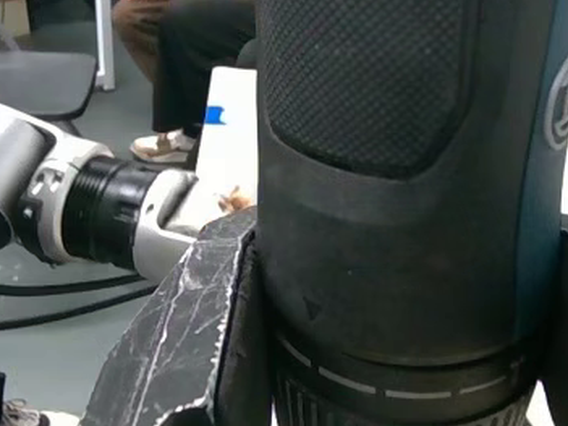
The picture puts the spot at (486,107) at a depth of 58 mm.
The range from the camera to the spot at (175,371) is 64 mm.
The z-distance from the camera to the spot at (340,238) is 67 mm.
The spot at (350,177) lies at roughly 64 mm from the camera.
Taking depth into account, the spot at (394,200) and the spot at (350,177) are 5 mm apart.
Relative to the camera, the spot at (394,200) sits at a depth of 63 mm.
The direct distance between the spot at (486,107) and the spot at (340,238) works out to 20 mm.
